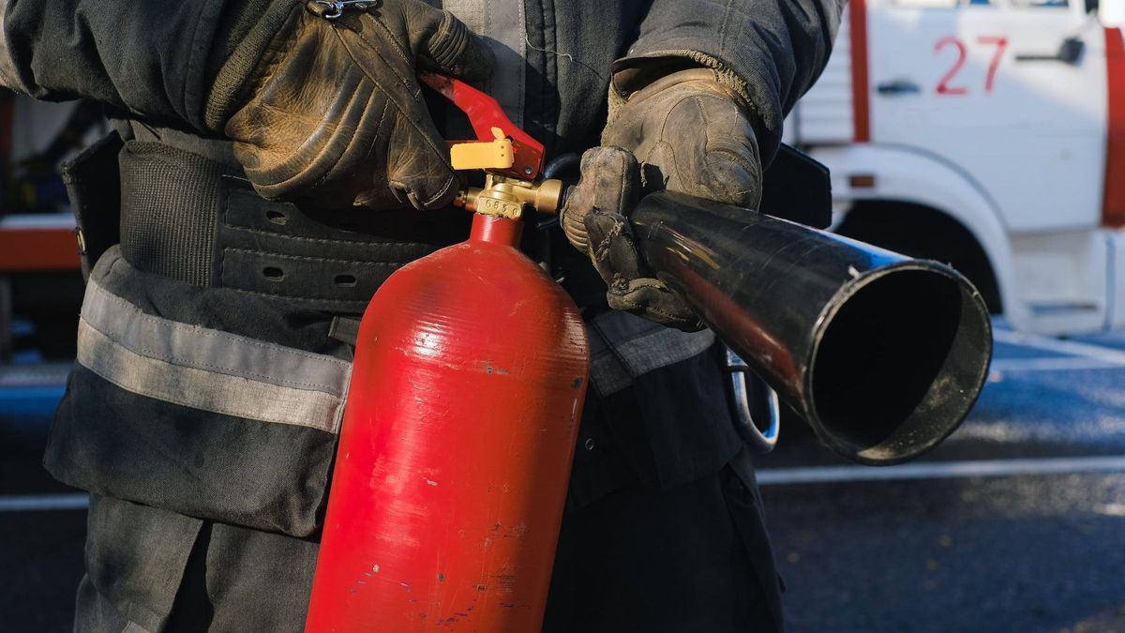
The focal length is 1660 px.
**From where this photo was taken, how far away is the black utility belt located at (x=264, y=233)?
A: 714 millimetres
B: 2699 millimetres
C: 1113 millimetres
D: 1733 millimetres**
C

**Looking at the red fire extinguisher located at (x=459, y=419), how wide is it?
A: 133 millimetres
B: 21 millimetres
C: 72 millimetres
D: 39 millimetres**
A

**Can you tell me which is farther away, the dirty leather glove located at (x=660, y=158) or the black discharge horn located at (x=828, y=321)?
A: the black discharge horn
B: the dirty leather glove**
B

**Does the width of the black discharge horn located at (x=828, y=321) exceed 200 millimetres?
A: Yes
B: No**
B

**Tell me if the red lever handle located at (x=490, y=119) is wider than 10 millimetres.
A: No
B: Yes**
B

